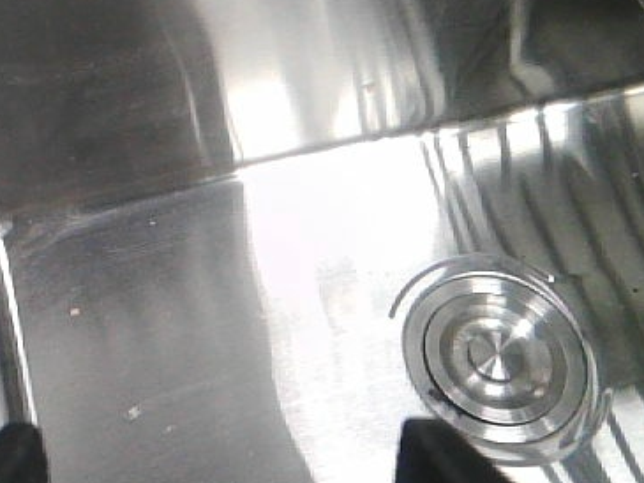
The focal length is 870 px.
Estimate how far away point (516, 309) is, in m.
0.540
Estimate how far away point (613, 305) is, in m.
0.545
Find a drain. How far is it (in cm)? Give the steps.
Location: (500, 360)
Opposite edges: (442, 264), (558, 458)
Size in the image = √((558 - 442)² + (458 - 264)²) = 226 px
Physical size ≈ 13.1 cm
Depth = focal length × physical size / size in the image = 870 × 13.1 / 226 = 50.4 cm
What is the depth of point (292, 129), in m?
0.550
